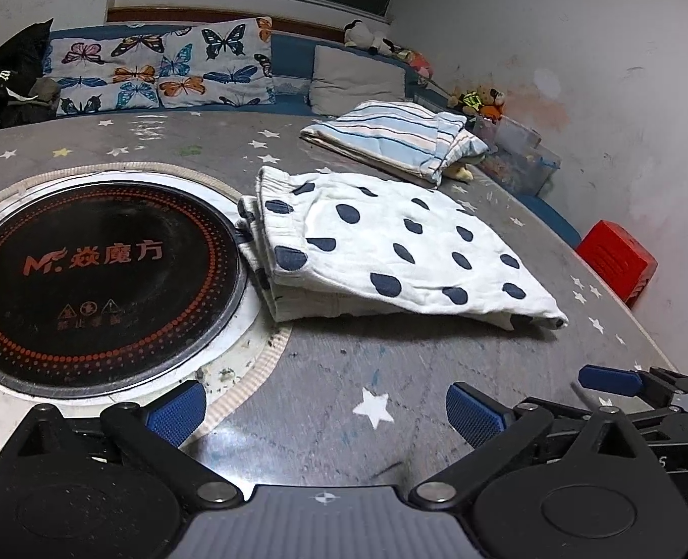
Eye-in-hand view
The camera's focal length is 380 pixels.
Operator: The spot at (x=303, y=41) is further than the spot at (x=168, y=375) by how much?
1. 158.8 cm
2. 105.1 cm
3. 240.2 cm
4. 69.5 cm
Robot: 1
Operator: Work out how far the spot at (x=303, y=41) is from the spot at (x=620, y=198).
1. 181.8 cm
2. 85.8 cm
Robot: 1
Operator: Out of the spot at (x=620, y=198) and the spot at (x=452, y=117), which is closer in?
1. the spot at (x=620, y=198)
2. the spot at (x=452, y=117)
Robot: 2
